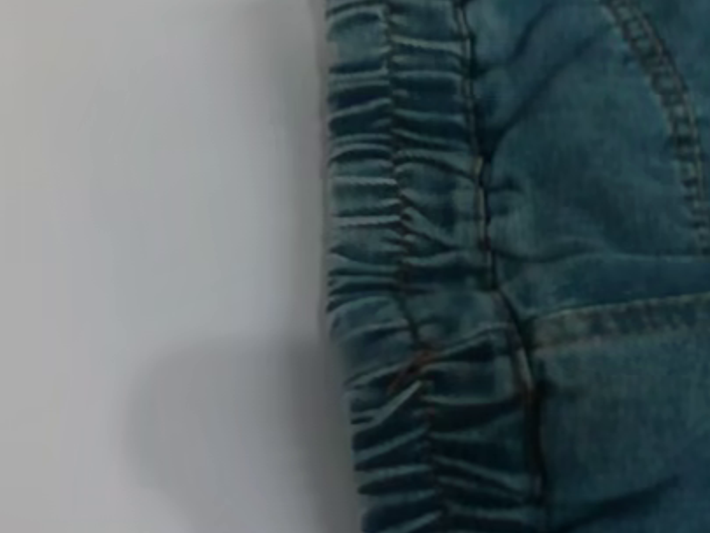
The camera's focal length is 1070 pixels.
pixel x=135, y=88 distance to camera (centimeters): 31.8
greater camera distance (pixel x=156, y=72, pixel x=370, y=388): pixel x=156, y=72
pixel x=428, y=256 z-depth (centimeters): 29.2
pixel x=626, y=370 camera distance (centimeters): 27.0
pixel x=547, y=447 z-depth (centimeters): 26.5
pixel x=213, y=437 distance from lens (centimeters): 27.4
